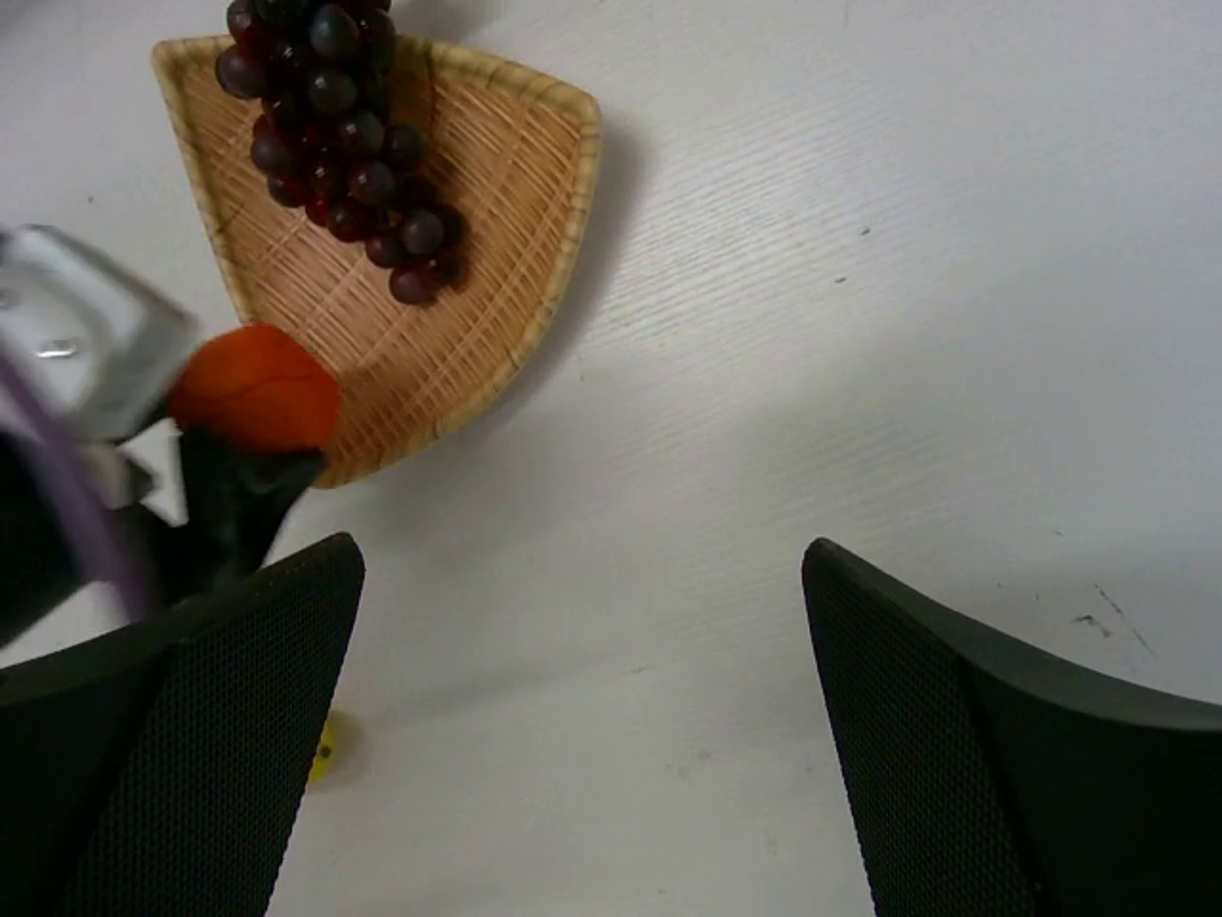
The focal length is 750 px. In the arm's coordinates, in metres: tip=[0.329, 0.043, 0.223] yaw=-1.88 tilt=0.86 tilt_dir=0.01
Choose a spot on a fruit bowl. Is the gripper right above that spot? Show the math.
Fruit bowl: pixel (510, 132)
Where the gripper would land: (757, 471)
Offset right in the image ≈ -0.110 m
Offset up in the image ≈ 0.155 m
Image right, in the arm's axes = (cos(yaw), sin(yaw)) = (cos(-1.88), sin(-1.88)) = (-0.304, -0.953)
Image up, in the arm's axes = (-sin(yaw), cos(yaw)) = (0.953, -0.304)
Move = offset right × image right + offset up × image up = -0.110 × (-0.304, -0.953) + 0.155 × (0.953, -0.304) = (0.181, 0.058) m
Goal = tip + move = (0.329, 0.043) + (0.181, 0.058) = (0.510, 0.101) m
Length of the move = √(0.181² + 0.058²) = 0.190 m
Lined up (within 0.02 m)? 0.190 ≥ 0.02, so no
